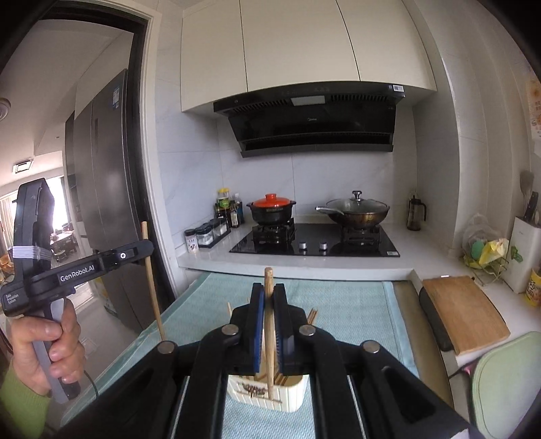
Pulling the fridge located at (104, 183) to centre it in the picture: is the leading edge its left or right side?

right

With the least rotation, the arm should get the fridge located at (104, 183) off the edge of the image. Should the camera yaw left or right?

right

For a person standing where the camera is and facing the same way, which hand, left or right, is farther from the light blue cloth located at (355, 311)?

left

